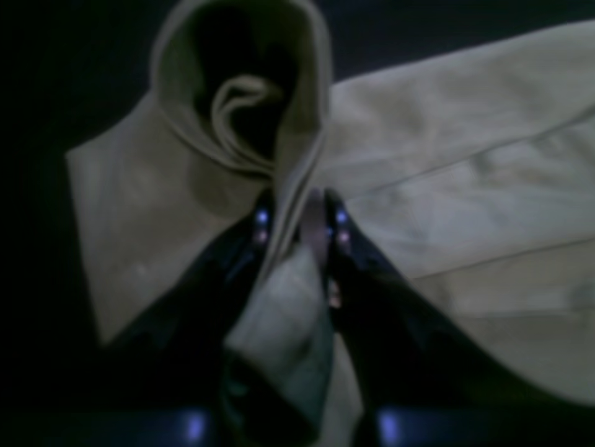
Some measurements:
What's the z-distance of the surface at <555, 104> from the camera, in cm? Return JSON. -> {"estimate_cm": 14.9}
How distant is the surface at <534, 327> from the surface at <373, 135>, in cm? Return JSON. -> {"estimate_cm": 10.7}
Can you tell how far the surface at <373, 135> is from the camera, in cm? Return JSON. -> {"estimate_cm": 15.5}
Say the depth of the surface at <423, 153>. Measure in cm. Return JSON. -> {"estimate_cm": 15.3}
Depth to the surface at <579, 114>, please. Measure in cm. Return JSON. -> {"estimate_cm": 14.7}
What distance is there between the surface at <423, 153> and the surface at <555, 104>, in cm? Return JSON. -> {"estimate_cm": 6.1}
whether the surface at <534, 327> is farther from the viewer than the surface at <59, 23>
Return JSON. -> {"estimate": false}
